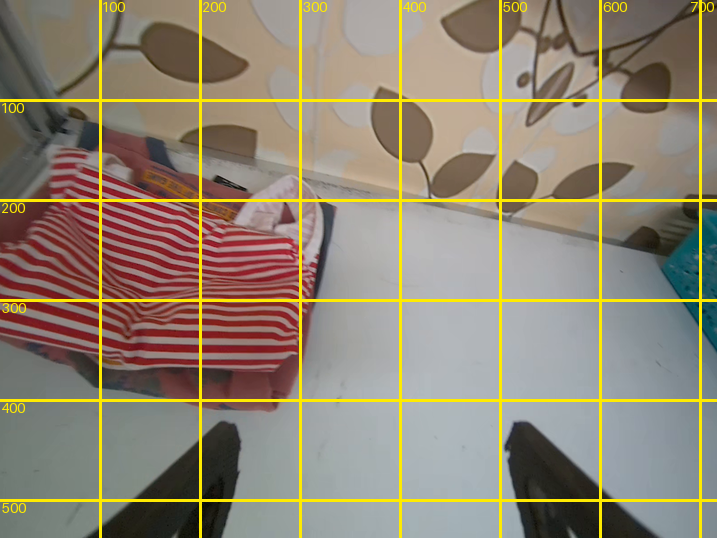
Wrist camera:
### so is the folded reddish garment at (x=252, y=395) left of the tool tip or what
Yep.

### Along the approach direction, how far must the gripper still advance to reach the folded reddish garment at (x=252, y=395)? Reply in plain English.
I'd say 0.102 m.

